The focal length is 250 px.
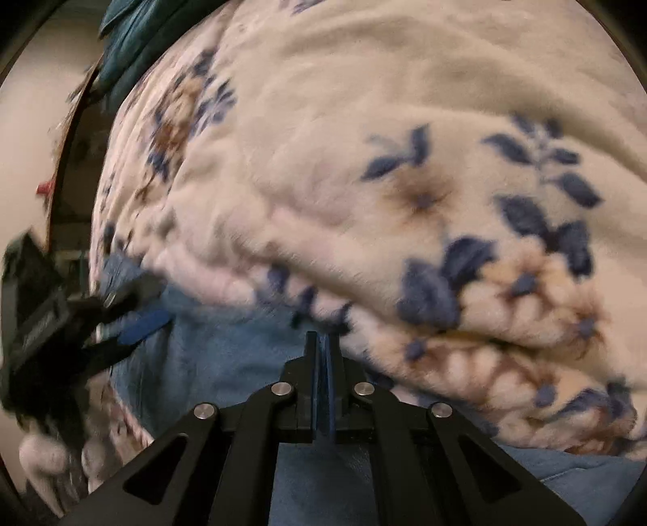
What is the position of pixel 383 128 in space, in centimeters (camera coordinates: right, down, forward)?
(3.2, -7.4, 11.0)

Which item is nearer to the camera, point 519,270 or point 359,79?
point 519,270

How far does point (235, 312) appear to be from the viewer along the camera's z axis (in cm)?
15.9

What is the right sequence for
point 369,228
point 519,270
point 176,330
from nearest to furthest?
point 519,270, point 369,228, point 176,330

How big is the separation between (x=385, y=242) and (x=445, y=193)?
36 millimetres

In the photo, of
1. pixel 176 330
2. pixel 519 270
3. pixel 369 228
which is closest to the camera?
pixel 519 270

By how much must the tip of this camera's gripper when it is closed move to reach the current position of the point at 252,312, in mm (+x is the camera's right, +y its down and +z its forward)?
(-45, -10, 25)

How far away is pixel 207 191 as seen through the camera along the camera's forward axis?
0.177 m

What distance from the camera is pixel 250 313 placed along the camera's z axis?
15.4cm

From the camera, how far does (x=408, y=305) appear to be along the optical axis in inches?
4.11

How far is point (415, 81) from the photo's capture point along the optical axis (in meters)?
0.100

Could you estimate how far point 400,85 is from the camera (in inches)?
4.12

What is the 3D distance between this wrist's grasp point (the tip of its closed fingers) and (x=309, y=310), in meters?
0.018

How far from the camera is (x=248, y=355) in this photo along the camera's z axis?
14.1 cm

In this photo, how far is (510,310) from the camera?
0.266 ft

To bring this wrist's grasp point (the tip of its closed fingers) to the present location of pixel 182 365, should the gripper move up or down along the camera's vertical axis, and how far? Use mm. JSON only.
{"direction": "down", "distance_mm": 34}

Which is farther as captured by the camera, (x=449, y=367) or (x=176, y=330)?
(x=176, y=330)

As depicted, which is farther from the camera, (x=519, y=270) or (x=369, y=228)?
(x=369, y=228)

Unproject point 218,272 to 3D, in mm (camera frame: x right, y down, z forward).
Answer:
(-74, 0, 168)

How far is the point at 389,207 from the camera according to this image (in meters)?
0.110

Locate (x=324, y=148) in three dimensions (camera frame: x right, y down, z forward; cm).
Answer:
(0.2, -6.9, 12.6)

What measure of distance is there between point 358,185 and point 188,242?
0.490 ft

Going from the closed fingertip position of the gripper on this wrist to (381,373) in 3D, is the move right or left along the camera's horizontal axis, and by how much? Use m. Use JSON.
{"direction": "right", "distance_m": 0.029}

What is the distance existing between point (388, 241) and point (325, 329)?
58 millimetres

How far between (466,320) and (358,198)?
77mm

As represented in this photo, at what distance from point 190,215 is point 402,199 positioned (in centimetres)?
17.0

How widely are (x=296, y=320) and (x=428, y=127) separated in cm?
12.7
